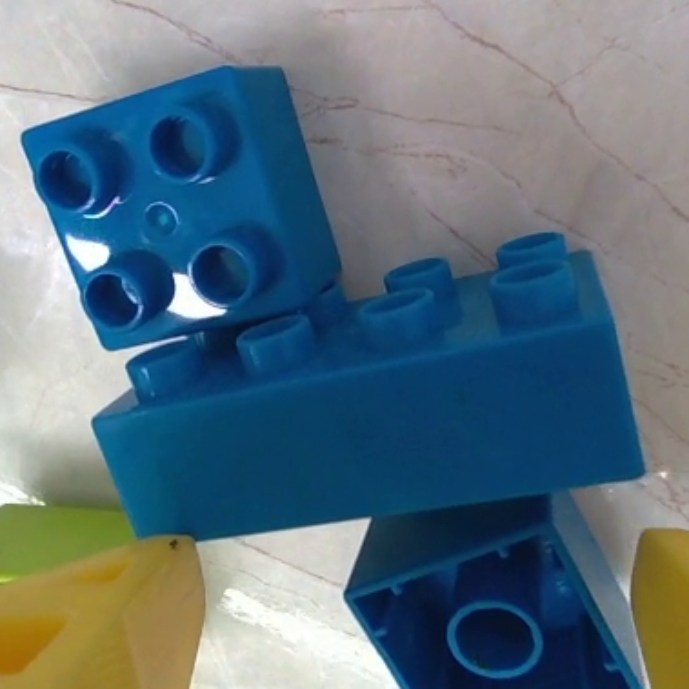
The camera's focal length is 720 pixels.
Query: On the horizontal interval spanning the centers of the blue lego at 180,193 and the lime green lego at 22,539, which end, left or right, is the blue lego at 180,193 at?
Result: right
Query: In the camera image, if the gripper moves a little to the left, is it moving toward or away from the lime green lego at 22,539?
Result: toward
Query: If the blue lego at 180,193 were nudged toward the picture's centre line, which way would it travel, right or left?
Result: right
